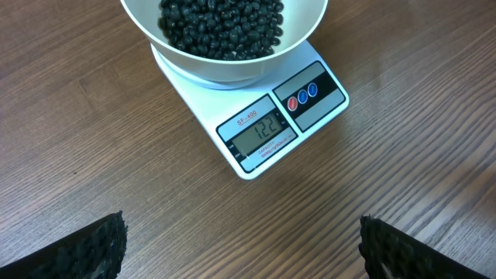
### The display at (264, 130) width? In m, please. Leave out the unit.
0.020

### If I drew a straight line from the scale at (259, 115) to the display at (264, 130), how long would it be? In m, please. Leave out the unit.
0.016

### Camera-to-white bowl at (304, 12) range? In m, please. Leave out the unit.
0.229

